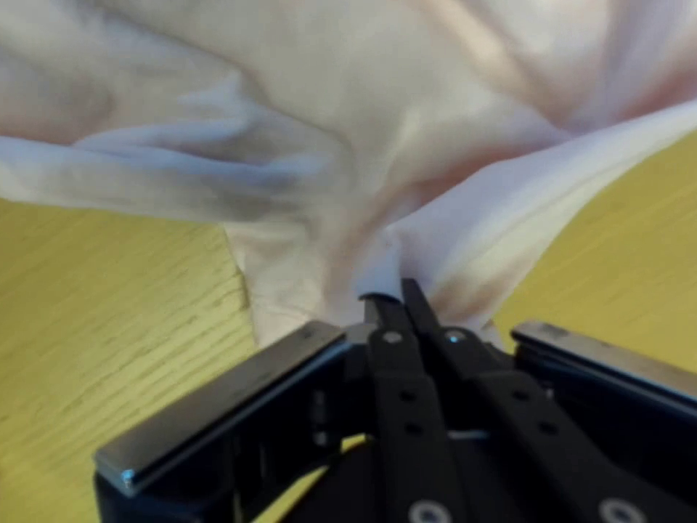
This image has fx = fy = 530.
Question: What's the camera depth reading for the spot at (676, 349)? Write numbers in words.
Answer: twenty-eight centimetres

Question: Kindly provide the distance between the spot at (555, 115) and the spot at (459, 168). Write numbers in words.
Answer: four centimetres

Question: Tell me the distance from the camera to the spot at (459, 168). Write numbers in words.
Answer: twenty centimetres

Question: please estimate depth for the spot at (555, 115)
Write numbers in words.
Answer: twenty centimetres

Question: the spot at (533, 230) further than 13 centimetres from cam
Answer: yes

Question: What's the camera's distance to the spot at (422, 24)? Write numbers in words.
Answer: eighteen centimetres

